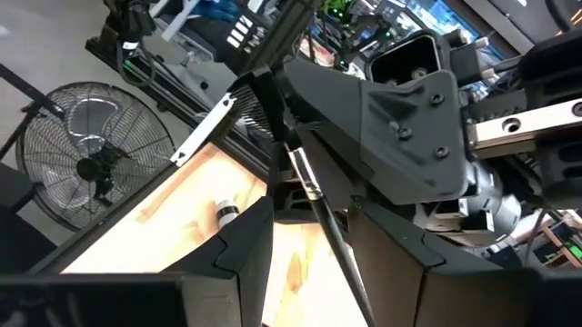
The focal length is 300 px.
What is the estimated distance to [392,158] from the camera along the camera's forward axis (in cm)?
11.5

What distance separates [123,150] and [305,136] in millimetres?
1056

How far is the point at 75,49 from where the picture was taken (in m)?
1.809

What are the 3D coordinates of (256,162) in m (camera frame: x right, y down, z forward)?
(-0.066, 0.002, 0.592)

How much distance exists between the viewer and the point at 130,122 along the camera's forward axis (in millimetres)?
983

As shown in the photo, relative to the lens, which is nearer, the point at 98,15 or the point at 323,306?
the point at 323,306

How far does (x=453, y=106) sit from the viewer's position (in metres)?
0.119

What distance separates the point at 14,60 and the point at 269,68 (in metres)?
1.992

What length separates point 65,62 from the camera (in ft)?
5.497

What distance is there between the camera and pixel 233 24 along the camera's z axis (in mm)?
1562

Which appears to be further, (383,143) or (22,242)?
(22,242)

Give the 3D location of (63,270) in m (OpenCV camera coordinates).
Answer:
(-0.219, 0.106, 0.283)

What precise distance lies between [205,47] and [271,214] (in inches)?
69.57

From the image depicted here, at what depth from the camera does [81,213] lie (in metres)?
1.037

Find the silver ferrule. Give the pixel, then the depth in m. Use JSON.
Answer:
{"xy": [305, 175], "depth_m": 0.106}

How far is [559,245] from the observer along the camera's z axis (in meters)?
2.867

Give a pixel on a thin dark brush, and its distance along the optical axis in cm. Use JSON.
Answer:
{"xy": [320, 211], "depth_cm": 11.1}

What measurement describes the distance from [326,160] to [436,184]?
44mm
